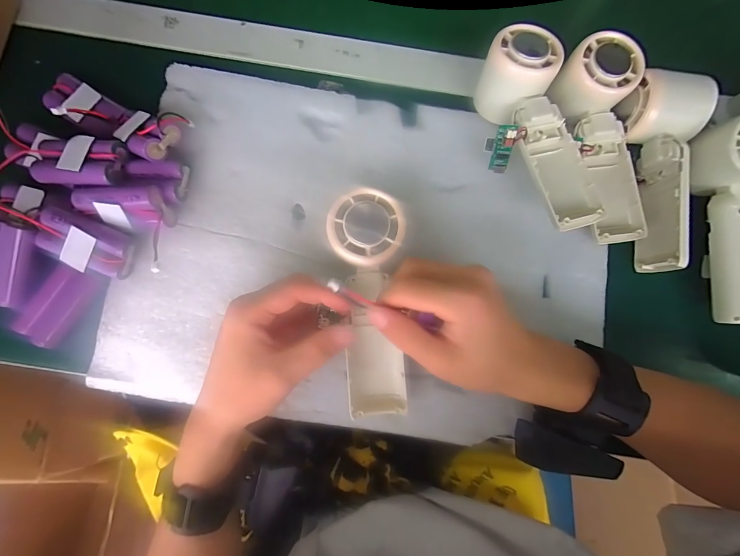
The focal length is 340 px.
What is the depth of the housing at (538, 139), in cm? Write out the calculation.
Edges: (510, 26), (561, 231)
True size ≈ 17.4 cm
Apparent size = √((561 − 510)² + (231 − 26)²) = 211 px
Depth = focal length × true size / apparent size = 340 × 17.4 / 211 = 28.0 cm
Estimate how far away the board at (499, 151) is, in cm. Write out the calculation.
Edges: (510, 124), (494, 172)
True size ≈ 4.0 cm
Apparent size = √((510 − 494)² + (172 − 124)²) = 51 px
Depth = focal length × true size / apparent size = 340 × 4.0 / 51 = 26.7 cm
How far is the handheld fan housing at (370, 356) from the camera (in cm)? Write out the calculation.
Edges: (361, 187), (387, 413)
True size ≈ 16.5 cm
Apparent size = √((387 − 361)² + (413 − 187)²) = 227 px
Depth = focal length × true size / apparent size = 340 × 16.5 / 227 = 24.7 cm
